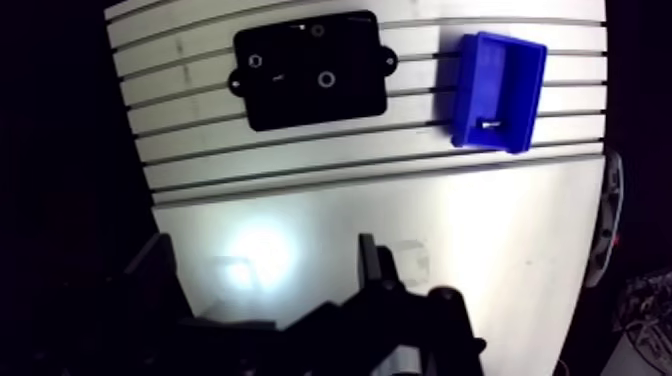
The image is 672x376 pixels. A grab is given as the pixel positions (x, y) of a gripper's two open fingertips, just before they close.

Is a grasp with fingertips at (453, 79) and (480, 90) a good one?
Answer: Yes

